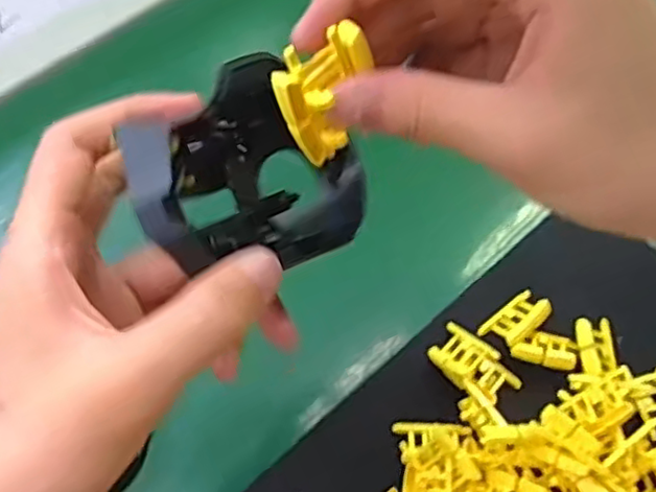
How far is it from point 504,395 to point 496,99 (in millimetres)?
260

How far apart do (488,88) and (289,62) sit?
2.32 inches

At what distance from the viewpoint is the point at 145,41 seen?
55.0cm

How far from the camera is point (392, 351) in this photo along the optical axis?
441 mm

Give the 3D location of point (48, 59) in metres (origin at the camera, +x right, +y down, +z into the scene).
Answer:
(-0.248, -0.166, 0.604)

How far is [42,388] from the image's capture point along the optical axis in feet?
0.622

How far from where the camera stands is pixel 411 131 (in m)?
0.211

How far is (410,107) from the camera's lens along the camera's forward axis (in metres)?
0.208

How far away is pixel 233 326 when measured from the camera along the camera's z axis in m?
0.185

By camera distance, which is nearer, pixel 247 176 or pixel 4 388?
pixel 4 388

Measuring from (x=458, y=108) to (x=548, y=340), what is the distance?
0.257m

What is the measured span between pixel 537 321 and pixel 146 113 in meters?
0.283

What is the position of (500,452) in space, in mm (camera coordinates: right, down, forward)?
(94, 113, 373)

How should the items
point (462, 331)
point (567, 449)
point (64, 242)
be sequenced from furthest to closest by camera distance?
point (462, 331), point (567, 449), point (64, 242)

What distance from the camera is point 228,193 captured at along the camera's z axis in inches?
10.11

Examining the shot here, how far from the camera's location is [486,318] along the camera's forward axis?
44.3cm

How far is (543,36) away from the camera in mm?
190

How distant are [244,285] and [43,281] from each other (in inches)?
2.36

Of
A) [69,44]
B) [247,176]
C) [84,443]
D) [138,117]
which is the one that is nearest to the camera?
[84,443]

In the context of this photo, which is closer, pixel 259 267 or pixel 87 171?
pixel 259 267

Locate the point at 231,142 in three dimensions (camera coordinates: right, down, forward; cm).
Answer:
(-3.8, -4.0, 26.6)

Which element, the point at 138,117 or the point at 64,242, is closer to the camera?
the point at 64,242

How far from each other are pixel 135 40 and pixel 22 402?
0.420m
